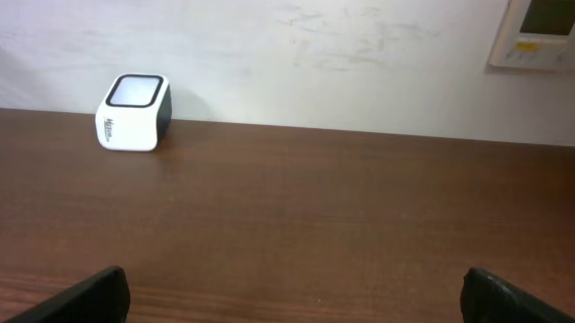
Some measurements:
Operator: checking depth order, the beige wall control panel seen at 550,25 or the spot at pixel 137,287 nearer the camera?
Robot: The spot at pixel 137,287
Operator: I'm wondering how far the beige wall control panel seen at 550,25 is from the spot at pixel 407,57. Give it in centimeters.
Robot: 20.6 cm
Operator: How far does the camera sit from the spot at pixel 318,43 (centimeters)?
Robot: 55.8 cm
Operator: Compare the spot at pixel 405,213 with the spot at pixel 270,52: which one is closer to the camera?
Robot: The spot at pixel 405,213
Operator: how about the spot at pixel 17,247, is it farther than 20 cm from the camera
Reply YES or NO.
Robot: YES
